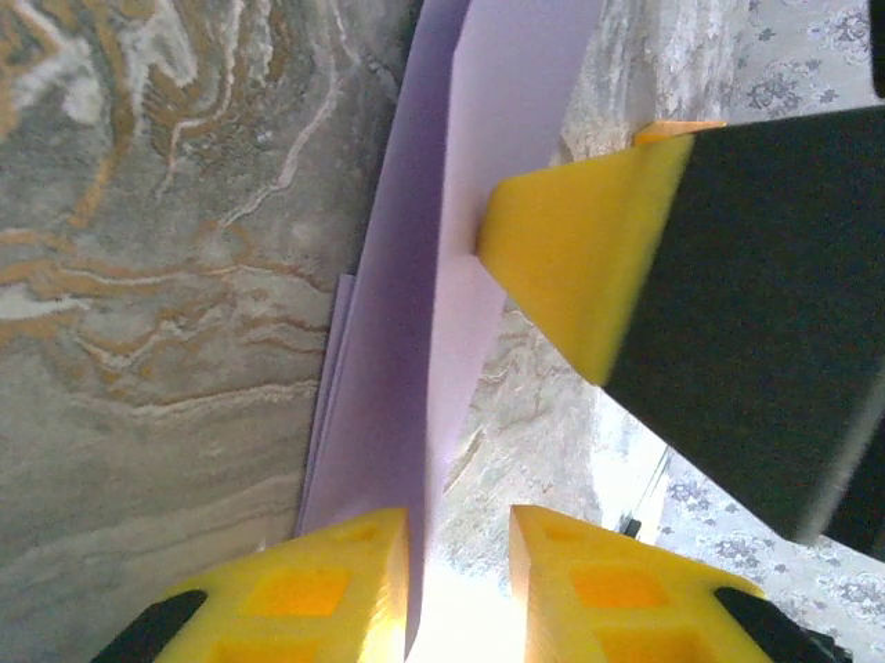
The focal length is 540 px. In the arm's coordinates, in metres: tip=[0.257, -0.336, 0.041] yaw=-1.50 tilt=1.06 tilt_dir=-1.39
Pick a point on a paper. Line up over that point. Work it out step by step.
Paper: pixel (414, 347)
Going straight down, the gripper lands at: (348, 493)
Gap right in the picture ~ 0.020 m
Gap up in the picture ~ 0.024 m
Picture right, in the arm's axes = (cos(yaw), sin(yaw)) = (cos(-1.50), sin(-1.50)) = (0.071, -0.997)
Picture up, in the arm's axes = (-sin(yaw), cos(yaw)) = (0.997, 0.071)
Move = gap right * picture right + gap up * picture up = 0.020 * (0.071, -0.997) + 0.024 * (0.997, 0.071) = (0.025, -0.018) m
Goal = tip + move = (0.257, -0.336) + (0.025, -0.018) = (0.282, -0.354) m
Length of the move = sqrt(0.025**2 + (-0.018)**2) = 0.031 m
Lined up to begin with (within 0.02 m)? 0.031 >= 0.02, so no
